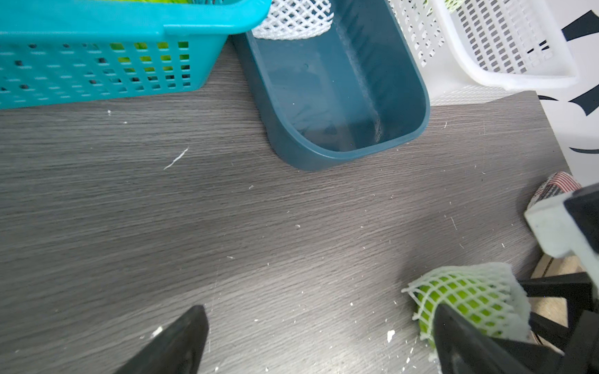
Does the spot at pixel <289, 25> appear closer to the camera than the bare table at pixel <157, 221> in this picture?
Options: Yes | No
No
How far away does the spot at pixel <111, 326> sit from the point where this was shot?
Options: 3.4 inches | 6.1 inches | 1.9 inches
6.1 inches
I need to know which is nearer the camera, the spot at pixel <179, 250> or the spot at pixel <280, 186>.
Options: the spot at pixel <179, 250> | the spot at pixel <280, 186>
the spot at pixel <179, 250>
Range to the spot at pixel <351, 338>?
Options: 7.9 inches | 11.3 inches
7.9 inches
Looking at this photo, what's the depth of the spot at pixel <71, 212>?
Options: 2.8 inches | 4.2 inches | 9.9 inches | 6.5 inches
6.5 inches
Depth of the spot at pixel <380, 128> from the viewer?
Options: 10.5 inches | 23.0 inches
10.5 inches
